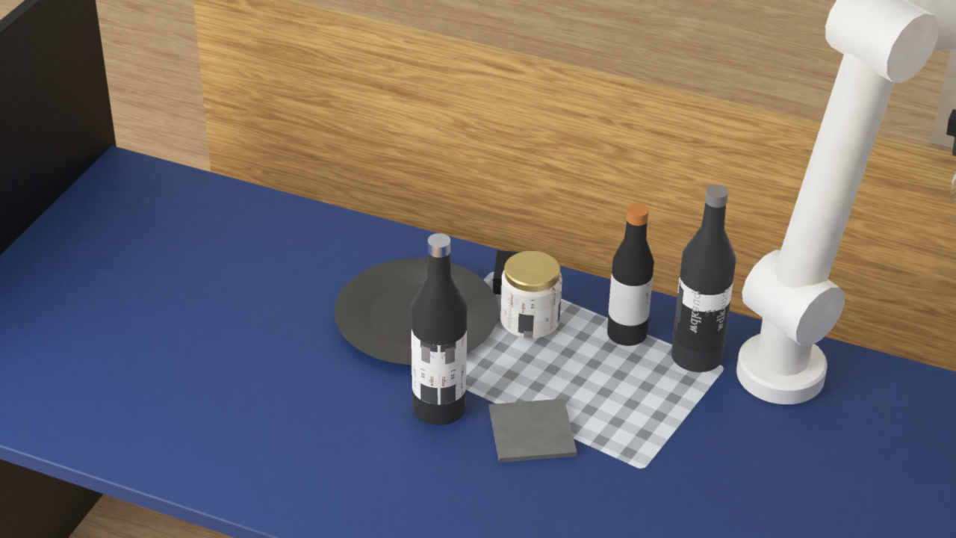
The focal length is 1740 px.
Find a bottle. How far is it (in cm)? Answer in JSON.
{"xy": [631, 282], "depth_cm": 251.1}
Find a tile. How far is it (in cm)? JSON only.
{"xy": [532, 430], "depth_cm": 243.4}
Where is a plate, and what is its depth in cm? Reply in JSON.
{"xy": [388, 308], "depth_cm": 264.1}
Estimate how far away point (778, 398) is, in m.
2.48
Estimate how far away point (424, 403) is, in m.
2.43
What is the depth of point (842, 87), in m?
2.26
